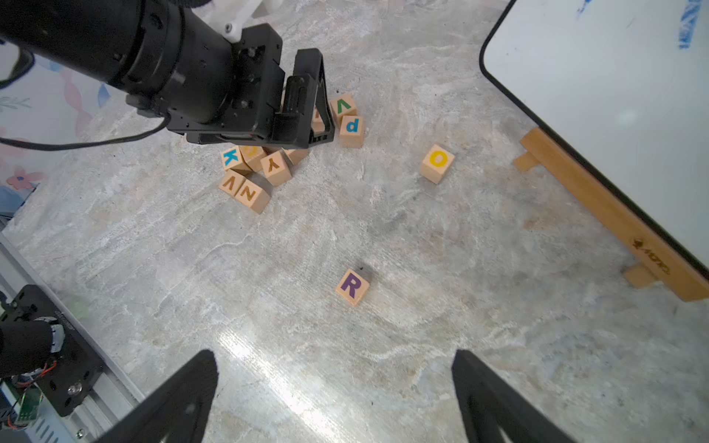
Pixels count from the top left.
The side-to-side move that centers the gripper on the white board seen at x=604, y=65 is 236 millimetres to the right.
Measured sideways from the fingers, the position of the light-wood letter block seen at x=252, y=196 is 119 millimetres to the left.
To line the gripper up with the wooden stand seen at x=565, y=167, it needs to move 230 millimetres to the right.
The white board lies ahead of the gripper tips, along the gripper axis, by 197 millimetres.
From the fingertips, the distance to the wooden block seen at x=353, y=287 comes to 188 millimetres.
The light-wood letter block seen at x=252, y=196 lies ahead of the gripper tips, along the gripper axis, by 251 millimetres.
